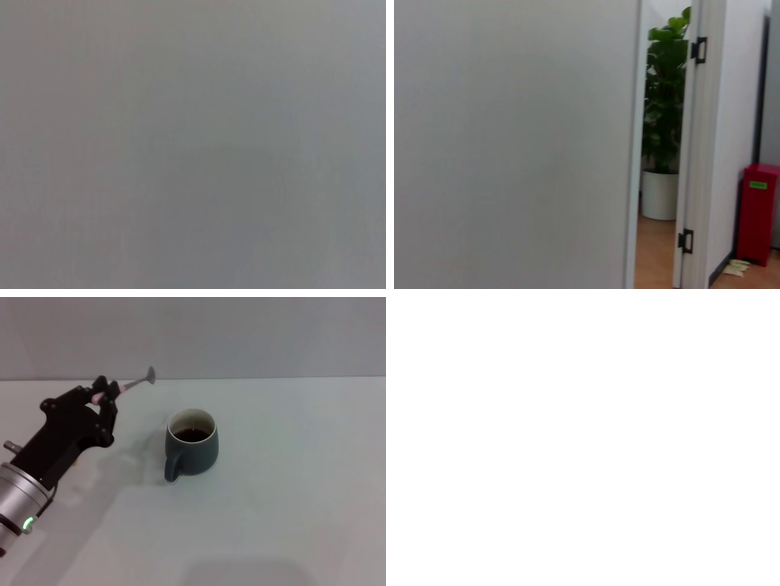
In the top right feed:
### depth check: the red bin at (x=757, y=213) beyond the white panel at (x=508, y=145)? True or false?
True

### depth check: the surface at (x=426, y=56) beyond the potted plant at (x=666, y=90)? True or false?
False

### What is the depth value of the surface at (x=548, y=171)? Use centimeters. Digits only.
74.0

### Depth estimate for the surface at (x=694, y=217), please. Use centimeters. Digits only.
174.4

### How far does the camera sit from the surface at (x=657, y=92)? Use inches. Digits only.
102.2

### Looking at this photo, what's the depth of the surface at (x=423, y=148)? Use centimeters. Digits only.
52.3

